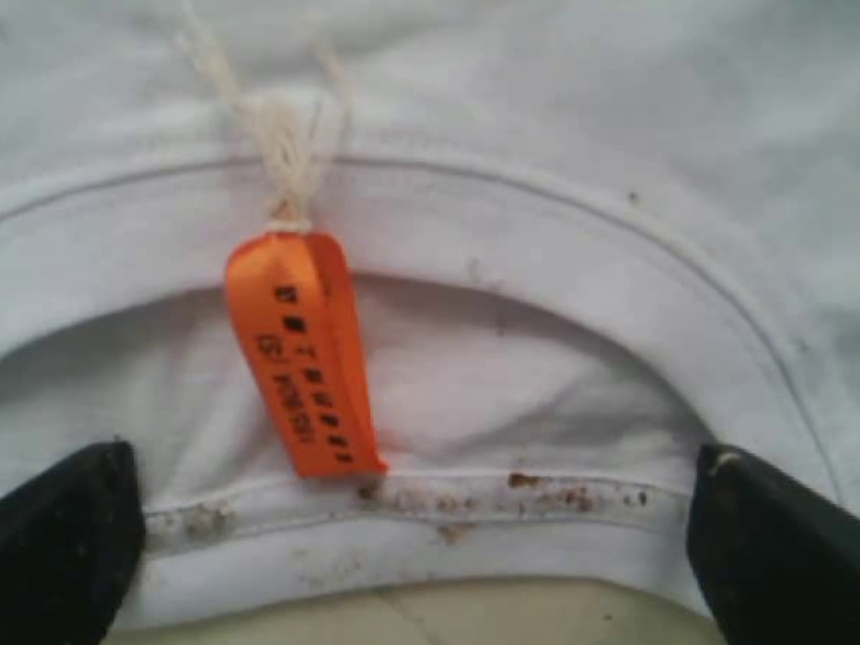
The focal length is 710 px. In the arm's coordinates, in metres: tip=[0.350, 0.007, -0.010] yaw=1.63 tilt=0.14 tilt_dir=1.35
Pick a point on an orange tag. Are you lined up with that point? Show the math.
Orange tag: at (305, 353)
Where the gripper would land: (411, 453)
Error right in the picture ≈ -0.017 m
Error up in the picture ≈ 0.029 m
Picture right, in the arm's axes = (cos(yaw), sin(yaw)) = (cos(1.63), sin(1.63)) = (-0.059, 0.998)
Picture up, in the arm's axes = (-sin(yaw), cos(yaw)) = (-0.998, -0.059)
Move = error right · picture right + error up · picture up = -0.017 · (-0.059, 0.998) + 0.029 · (-0.998, -0.059) = (-0.028, -0.019) m
New position = tip + move = (0.350, 0.007) + (-0.028, -0.019) = (0.322, -0.012) m
Length of the move = √((-0.028)² + (-0.019)²) = 0.034 m
Lined up (within 0.02 m)? 0.034 ≥ 0.02, so no
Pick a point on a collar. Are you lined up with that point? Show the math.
Collar: at (530, 236)
Where the gripper would land: (411, 453)
Error right in the picture ≈ 0.020 m
Error up in the picture ≈ 0.041 m
Picture right, in the arm's axes = (cos(yaw), sin(yaw)) = (cos(1.63), sin(1.63)) = (-0.059, 0.998)
Picture up, in the arm's axes = (-sin(yaw), cos(yaw)) = (-0.998, -0.059)
Move = error right · picture right + error up · picture up = 0.020 · (-0.059, 0.998) + 0.041 · (-0.998, -0.059) = (-0.042, 0.018) m
New position = tip + move = (0.350, 0.007) + (-0.042, 0.018) = (0.308, 0.025) m
Length of the move = √((-0.042)² + 0.018²) = 0.046 m
Lined up (within 0.02 m)? 0.046 ≥ 0.02, so no
